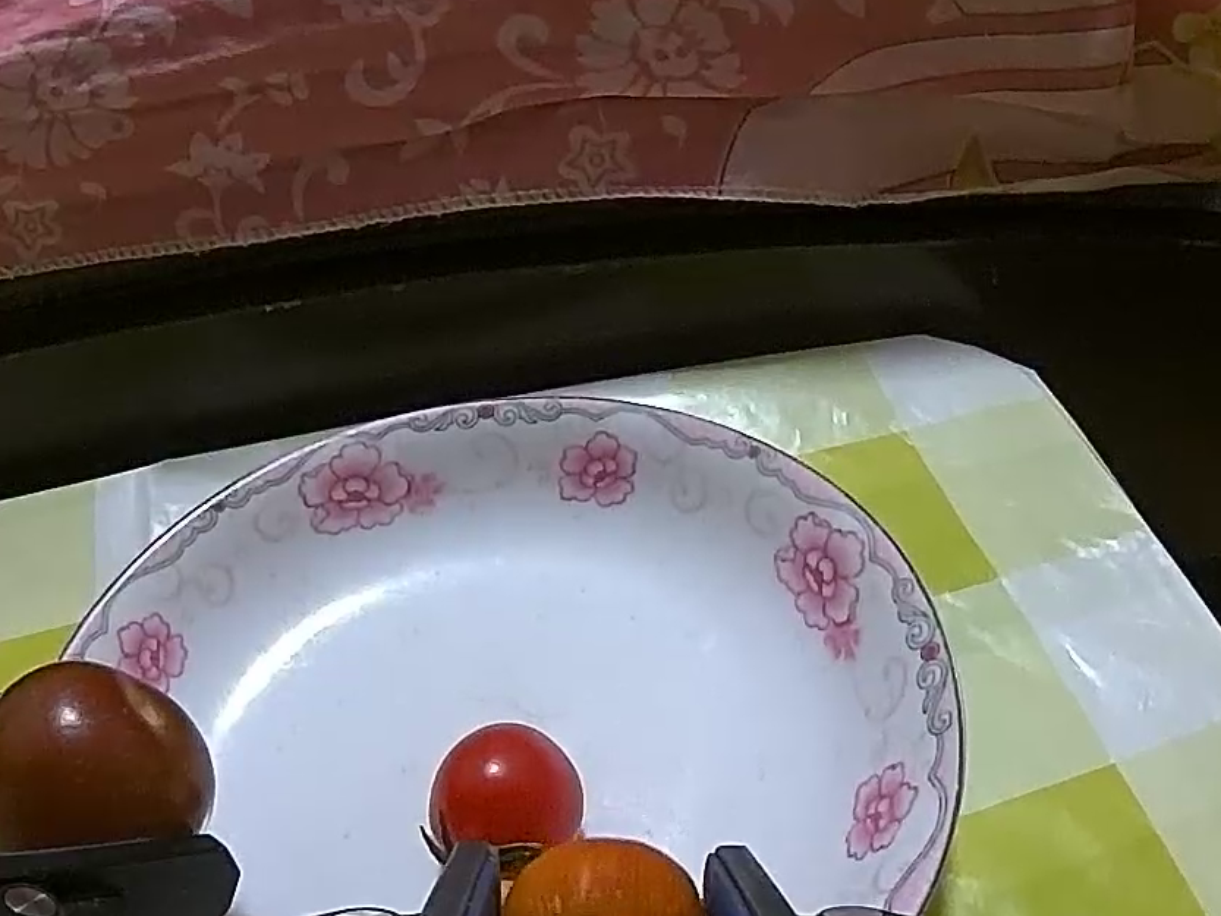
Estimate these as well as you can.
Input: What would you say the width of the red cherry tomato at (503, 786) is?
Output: ~2.7cm
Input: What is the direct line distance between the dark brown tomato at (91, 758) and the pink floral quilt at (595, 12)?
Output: ~21.7cm
